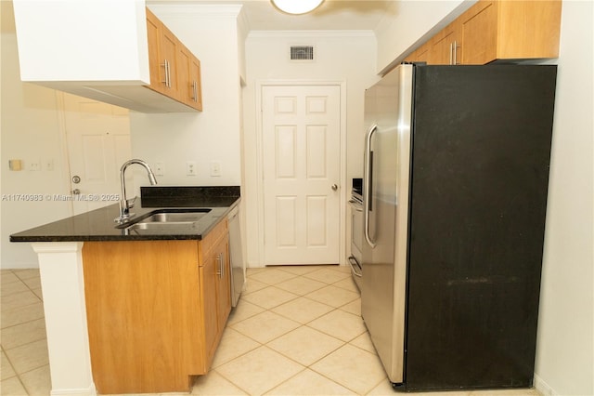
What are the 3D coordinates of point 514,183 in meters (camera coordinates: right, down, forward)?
(1.09, -0.07, 1.82)

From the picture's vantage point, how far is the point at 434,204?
182cm

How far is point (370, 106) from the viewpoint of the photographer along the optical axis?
229 centimetres

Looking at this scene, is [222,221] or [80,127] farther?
[80,127]

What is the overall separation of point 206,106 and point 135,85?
134 centimetres

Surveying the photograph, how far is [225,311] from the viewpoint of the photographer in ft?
8.29

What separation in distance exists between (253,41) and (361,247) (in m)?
2.42

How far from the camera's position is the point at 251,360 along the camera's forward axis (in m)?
2.27

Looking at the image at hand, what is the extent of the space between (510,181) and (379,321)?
3.52 ft

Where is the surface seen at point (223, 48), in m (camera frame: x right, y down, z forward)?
(-0.65, -1.30, 3.17)

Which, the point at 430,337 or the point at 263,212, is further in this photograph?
the point at 263,212

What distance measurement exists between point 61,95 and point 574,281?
15.1 ft

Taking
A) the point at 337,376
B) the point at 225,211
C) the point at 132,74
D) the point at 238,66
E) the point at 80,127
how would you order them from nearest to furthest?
the point at 132,74 → the point at 337,376 → the point at 225,211 → the point at 238,66 → the point at 80,127

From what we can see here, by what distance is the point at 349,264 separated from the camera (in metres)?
3.82

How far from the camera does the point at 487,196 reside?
182 centimetres

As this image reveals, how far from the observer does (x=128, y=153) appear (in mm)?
3873

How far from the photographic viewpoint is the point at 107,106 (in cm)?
384

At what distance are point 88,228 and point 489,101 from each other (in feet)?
7.03

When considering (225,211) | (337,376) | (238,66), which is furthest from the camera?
(238,66)

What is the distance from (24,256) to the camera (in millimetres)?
4008

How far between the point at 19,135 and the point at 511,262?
4.63m

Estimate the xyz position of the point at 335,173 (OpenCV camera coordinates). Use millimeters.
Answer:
(426, -272, 3998)

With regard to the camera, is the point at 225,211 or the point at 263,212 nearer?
the point at 225,211
